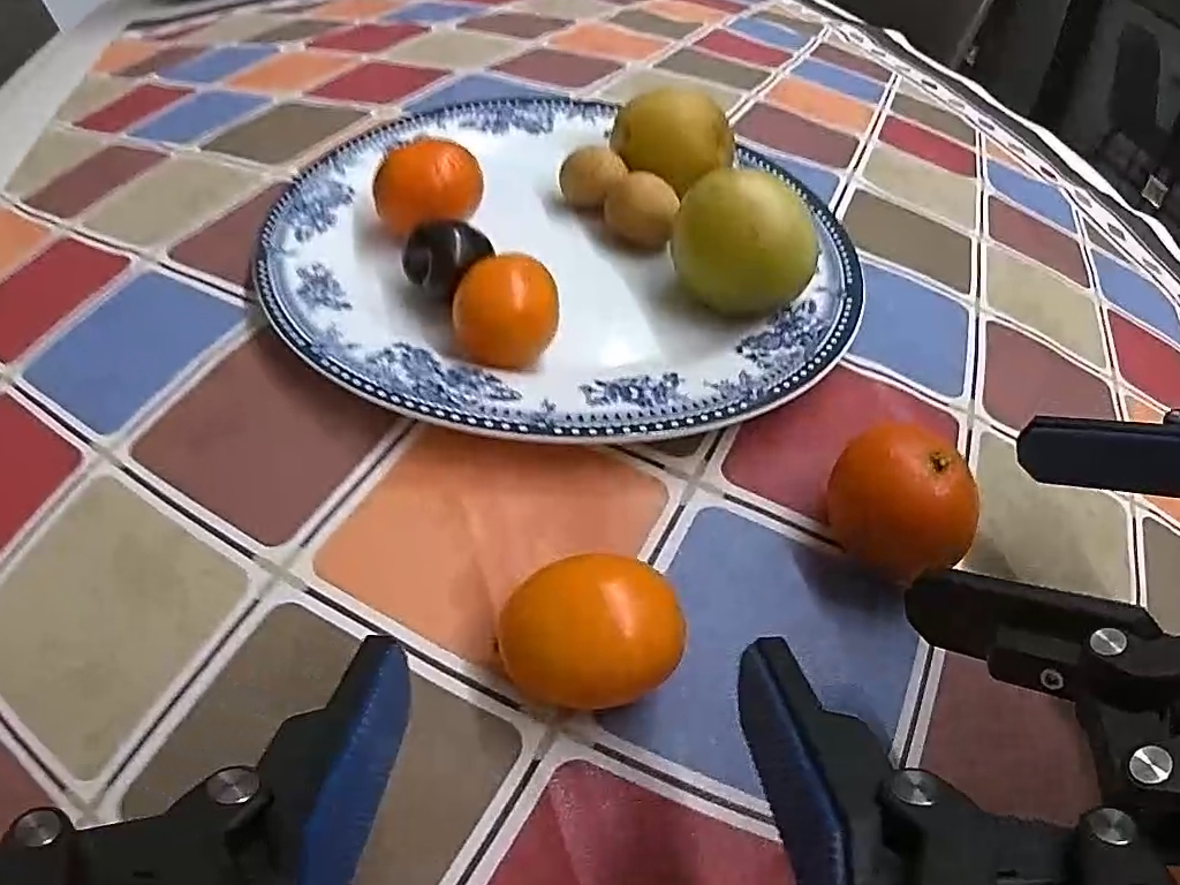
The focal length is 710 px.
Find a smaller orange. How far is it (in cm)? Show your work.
Position in the image: (589, 632)
Edge pixels: (496, 651), (684, 614)
Span in the image = √((684 - 496)² + (651 - 614)²) = 192 px
Actual span ≈ 3.8 cm
Distance from the camera = focal length × actual span / span in the image = 710 × 3.8 / 192 = 14.1 cm
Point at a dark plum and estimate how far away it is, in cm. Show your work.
Position in the image: (446, 255)
Edge pixels: (413, 285), (468, 224)
Span in the image = √((468 - 413)² + (285 - 224)²) = 82 px
Actual span ≈ 2.5 cm
Distance from the camera = focal length × actual span / span in the image = 710 × 2.5 / 82 = 21.6 cm
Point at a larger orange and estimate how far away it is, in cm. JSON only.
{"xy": [900, 502], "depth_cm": 15.4}
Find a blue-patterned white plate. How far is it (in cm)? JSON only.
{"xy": [650, 367], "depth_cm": 20.6}
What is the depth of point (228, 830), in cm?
6.6
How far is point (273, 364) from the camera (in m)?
0.205
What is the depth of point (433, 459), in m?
0.186
